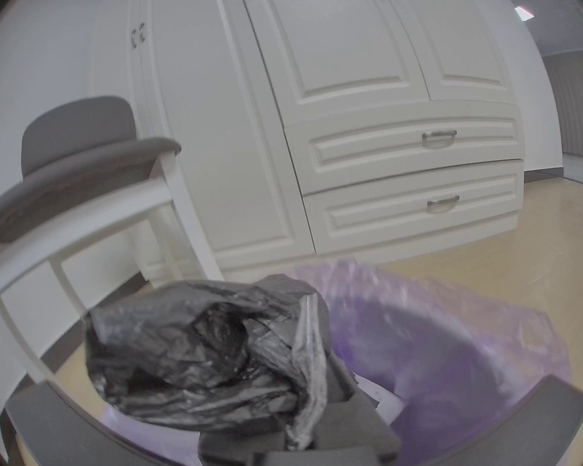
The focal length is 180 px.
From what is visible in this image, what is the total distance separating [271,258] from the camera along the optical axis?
56.8 centimetres

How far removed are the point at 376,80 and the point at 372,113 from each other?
0.09 meters

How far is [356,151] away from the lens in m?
0.42

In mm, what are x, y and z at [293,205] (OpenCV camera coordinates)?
(6, -74, 497)

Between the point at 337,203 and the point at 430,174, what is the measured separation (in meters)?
0.27

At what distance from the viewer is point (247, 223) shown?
535 millimetres

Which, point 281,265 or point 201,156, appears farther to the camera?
point 281,265

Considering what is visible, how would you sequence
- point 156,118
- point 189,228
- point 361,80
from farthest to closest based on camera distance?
point 156,118
point 361,80
point 189,228

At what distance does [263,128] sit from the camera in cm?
43.1

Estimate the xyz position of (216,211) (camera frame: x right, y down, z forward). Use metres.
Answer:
(-0.228, -0.066, 0.534)

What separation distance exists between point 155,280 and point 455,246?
1.19m

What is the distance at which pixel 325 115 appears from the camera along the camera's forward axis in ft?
1.31

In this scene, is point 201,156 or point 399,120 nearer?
point 399,120

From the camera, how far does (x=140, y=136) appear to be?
0.47 m

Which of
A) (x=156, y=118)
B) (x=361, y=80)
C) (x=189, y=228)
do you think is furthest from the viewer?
(x=156, y=118)

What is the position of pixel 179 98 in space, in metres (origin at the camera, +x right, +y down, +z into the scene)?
(-0.332, -0.401, 0.417)

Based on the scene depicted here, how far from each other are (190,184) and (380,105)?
570 mm

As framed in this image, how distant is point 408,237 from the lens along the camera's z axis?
19.18 inches

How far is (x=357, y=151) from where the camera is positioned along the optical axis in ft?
1.38

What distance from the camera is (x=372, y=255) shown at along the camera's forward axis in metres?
0.52

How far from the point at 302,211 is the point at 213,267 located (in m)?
0.29

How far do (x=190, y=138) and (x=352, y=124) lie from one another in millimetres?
447

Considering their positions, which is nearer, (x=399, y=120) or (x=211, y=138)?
(x=399, y=120)
